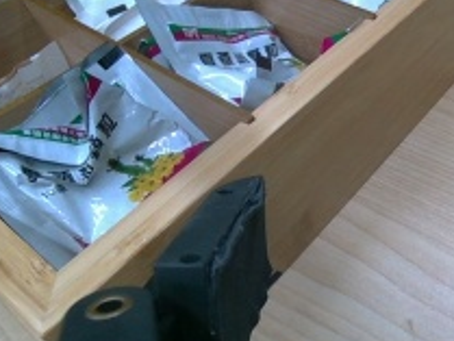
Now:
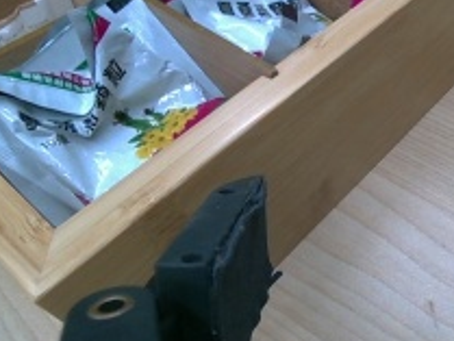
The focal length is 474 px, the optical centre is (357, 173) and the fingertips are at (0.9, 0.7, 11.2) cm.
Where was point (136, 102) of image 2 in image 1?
[128, 150]
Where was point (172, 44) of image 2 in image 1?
[159, 95]
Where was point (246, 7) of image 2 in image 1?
[226, 56]
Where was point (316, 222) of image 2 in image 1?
[299, 252]
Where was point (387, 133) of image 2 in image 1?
[363, 164]
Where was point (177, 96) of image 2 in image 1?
[164, 142]
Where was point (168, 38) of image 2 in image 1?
[155, 89]
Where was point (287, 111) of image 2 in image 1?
[267, 150]
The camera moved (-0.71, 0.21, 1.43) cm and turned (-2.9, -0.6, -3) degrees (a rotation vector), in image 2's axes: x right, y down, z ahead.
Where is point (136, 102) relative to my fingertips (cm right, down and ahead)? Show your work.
In image 1: (128, 150)
Lens distortion: small
With the camera's turn undone = (128, 150) rotated by (2.9, 0.6, 3) degrees = (135, 114)
Shift in y = 114 - 102 = 12 px
Pixels from centre = 114 - 173 = -59 px
Depth = (focal length × move down - pixels from centre × move ahead) / shift = (474 × 0.21 - (-59) × 1.43) / 12 = (99.54 - (-84.37)) / 12 = 183.91 / 12 = 15.3 cm
Right of the camera = (x - centre x) × depth / focal length = (136 - 357) × 15.3 / 474 = -7.1 cm
Down from the camera = (y - centre y) × depth / focal length = (102 - 173) × 15.3 / 474 = -2.3 cm
Offset = (right, down, depth) - fingertips = (-7.1, -2.3, 15.3) - (0.9, 0.7, 11.2) = (-8.0, -3.0, 4.1) cm
Between the fingers? no
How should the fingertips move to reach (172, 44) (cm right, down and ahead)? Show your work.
In image 1: (159, 95)
Lens distortion: small
With the camera's turn undone = (159, 95) rotated by (2.9, 0.6, 3) degrees = (168, 60)
Shift in y = 60 - 44 = 16 px
Pixels from centre = 60 - 173 = -113 px
Depth = (focal length × move down - pixels from centre × move ahead) / shift = (474 × 0.21 - (-113) × 1.43) / 16 = (99.54 - (-161.59)) / 16 = 261.13 / 16 = 16.3 cm
Right of the camera = (x - centre x) × depth / focal length = (172 - 357) × 16.3 / 474 = -6.4 cm
Down from the camera = (y - centre y) × depth / focal length = (44 - 173) × 16.3 / 474 = -4.4 cm
Offset = (right, down, depth) - fingertips = (-6.4, -4.4, 16.3) - (0.9, 0.7, 11.2) = (-7.3, -5.1, 5.1) cm
Between the fingers? no
